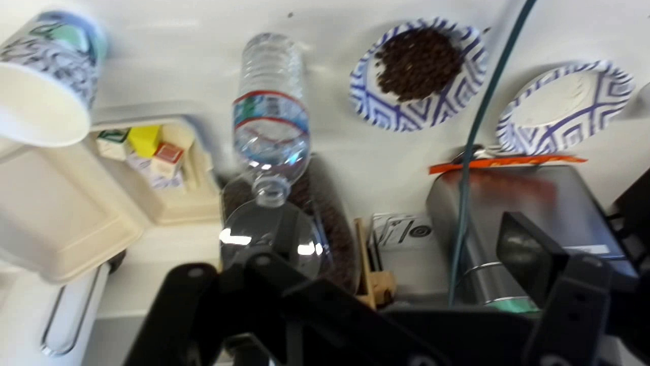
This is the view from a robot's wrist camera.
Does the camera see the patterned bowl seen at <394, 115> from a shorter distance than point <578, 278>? Nope.
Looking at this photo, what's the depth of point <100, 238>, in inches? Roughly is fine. 22 inches, roughly.
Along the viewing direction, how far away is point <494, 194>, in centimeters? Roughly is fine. It's 56 centimeters away.
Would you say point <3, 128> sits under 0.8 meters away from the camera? Yep.
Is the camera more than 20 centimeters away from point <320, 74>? Yep.
